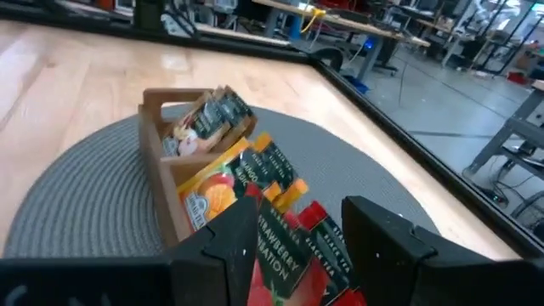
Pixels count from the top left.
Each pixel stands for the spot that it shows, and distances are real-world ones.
measured distance the spot at pixel 262,58 to the spot at pixel 490,188: 2211mm
which nearer the spot at pixel 115,243 or the spot at pixel 490,188: the spot at pixel 115,243
distance from camera to the spot at pixel 432,128: 2740mm
depth at the spot at pixel 66,25: 464mm
camera-to-spot at pixel 491,31 distance: 4029mm
spatial distance the spot at pixel 432,128 to the spot at pixel 147,240: 3054mm
farthest of the spot at pixel 262,58 and the spot at pixel 147,240: the spot at pixel 262,58
dist the spot at pixel 66,25 to the spot at pixel 115,243: 457mm
